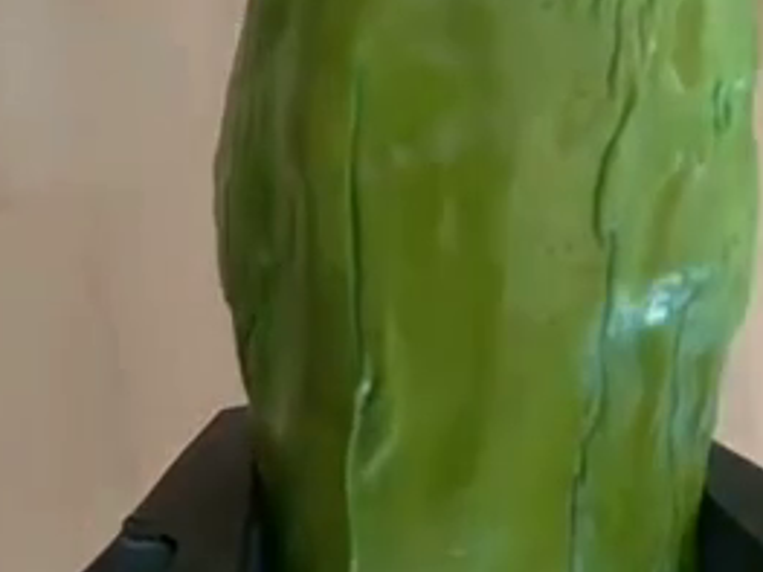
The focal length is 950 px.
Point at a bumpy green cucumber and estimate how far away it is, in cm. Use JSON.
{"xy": [491, 286], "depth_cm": 7.1}
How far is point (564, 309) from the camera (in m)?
0.072
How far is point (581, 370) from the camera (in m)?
0.074
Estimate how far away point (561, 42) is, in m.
0.069
